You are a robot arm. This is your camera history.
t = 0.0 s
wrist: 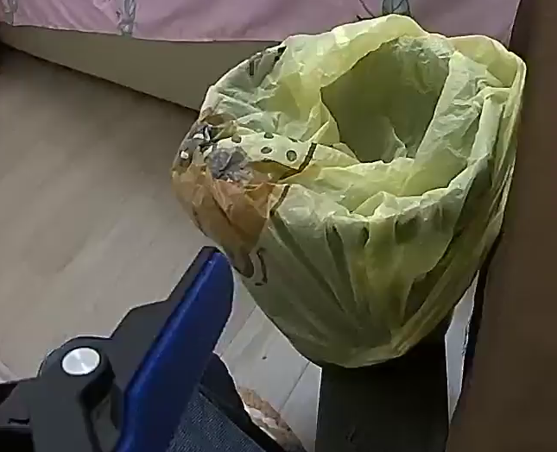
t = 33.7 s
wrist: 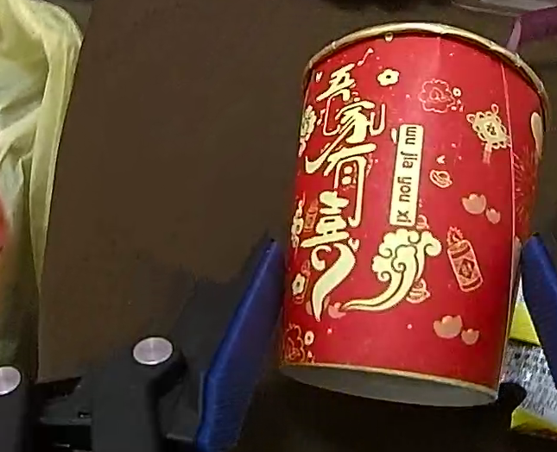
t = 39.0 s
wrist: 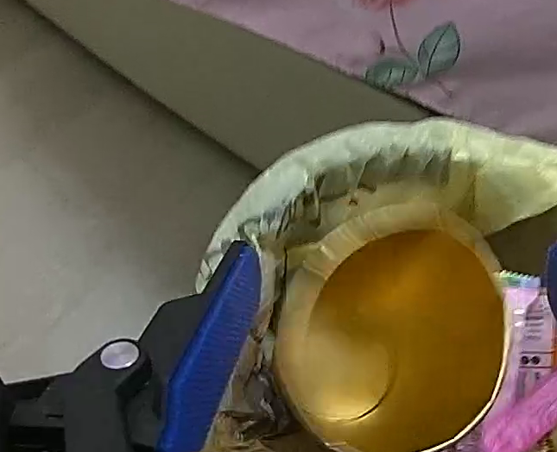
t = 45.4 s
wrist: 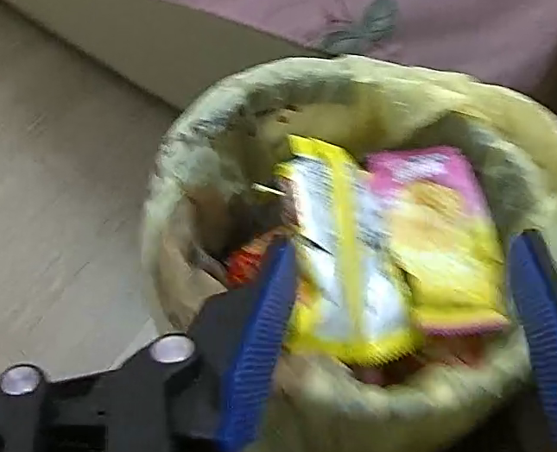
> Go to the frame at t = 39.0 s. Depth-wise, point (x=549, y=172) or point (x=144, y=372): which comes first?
point (x=144, y=372)
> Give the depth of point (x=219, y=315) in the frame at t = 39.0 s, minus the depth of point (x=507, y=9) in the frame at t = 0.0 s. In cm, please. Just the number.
-47.7
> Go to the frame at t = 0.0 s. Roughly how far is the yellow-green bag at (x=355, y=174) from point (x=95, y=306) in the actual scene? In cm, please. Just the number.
70.4
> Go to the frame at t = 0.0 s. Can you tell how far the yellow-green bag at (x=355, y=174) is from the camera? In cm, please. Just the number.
36.7
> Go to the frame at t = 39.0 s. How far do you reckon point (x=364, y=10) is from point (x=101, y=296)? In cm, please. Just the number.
50.2
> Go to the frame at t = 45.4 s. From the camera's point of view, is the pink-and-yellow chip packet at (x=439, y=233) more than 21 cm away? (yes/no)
Yes
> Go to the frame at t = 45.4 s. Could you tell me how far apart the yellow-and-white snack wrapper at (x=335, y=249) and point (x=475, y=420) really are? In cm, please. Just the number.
11.0
